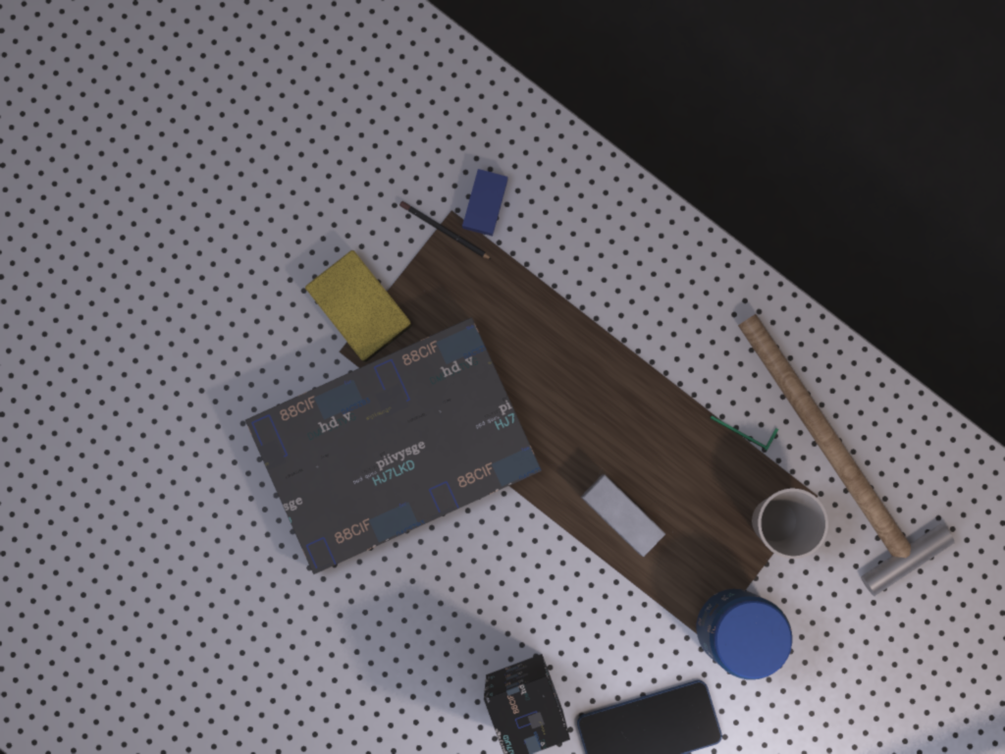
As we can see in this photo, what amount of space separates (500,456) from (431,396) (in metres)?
0.10

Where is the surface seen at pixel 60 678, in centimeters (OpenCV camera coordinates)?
(-50.7, 34.6, 178.3)

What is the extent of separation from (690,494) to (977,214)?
992 millimetres

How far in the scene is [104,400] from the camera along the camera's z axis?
1.80 m

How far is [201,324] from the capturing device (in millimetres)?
1810

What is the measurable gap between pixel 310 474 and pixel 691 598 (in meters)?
0.46

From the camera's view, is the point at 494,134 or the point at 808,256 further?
the point at 808,256

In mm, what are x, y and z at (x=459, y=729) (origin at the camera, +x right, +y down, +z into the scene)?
(-49, 403, 1778)

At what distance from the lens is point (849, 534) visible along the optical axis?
1.79 meters

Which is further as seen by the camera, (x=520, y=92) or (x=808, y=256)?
(x=808, y=256)

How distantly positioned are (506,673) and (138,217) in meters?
0.68

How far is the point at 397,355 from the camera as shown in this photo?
1753 millimetres

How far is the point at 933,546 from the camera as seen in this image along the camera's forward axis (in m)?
1.76

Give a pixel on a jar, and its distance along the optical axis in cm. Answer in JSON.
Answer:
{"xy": [744, 633], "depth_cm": 164.3}

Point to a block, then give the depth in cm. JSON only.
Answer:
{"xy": [622, 515], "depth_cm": 173.8}

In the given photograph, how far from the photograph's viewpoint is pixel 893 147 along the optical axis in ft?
8.28

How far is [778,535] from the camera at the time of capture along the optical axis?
1786 millimetres

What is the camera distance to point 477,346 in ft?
5.75
